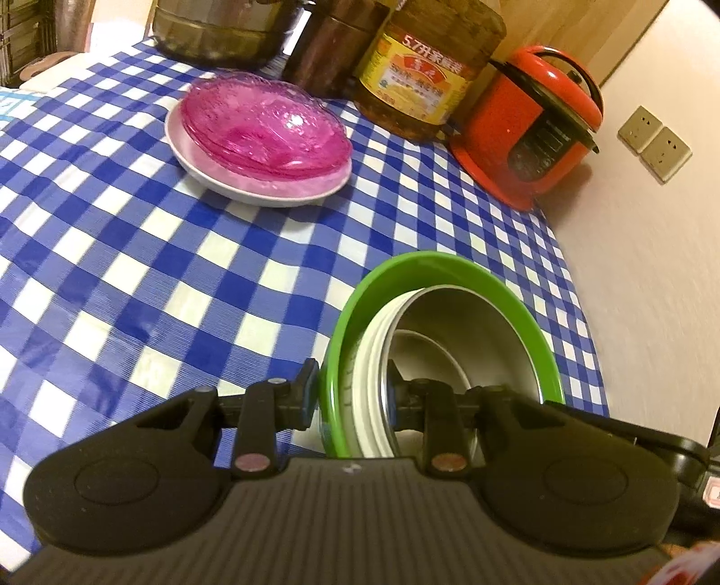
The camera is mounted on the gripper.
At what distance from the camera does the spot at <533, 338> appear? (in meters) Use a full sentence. Seen from the camera, the spot at <533, 338> lies at a depth of 0.171 m.
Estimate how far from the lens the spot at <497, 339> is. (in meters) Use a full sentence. Looking through the camera, the spot at <497, 339> is about 0.176 m away.
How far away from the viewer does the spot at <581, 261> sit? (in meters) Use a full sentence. Seen from the camera, the spot at <581, 261> lies at a depth of 0.505 m.
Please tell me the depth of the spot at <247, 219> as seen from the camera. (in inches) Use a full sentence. From the lens, the spot at <247, 219> is about 11.2 in away.
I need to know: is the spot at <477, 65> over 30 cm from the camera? Yep.
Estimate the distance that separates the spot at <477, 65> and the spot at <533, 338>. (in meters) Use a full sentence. The direct distance between the spot at <477, 65> and the spot at <533, 338> works out to 0.438 m.
